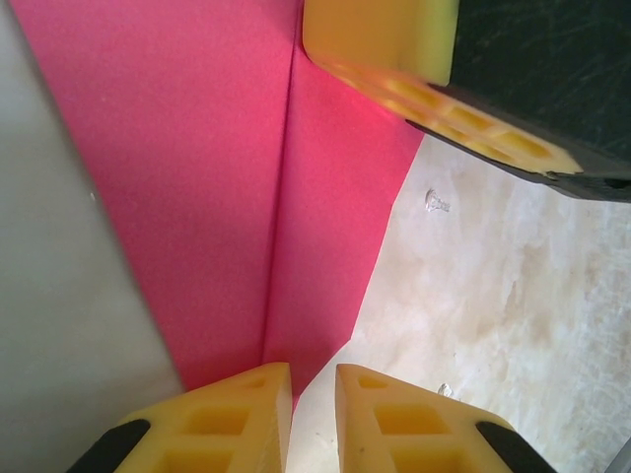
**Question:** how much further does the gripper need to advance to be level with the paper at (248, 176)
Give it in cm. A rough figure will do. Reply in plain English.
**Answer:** The forward offset of the paper at (248, 176) from the gripper's fingertips along the approach axis is 1 centimetre.

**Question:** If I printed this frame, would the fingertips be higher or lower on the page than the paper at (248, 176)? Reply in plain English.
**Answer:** In the frame, the fingertips appear lower than the paper at (248, 176).

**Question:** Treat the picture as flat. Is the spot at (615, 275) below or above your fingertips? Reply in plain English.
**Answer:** The spot at (615, 275) appears above the fingertips in the picture.

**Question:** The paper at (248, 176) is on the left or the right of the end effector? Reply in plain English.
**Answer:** From the hand's current position, the paper at (248, 176) is to the left.

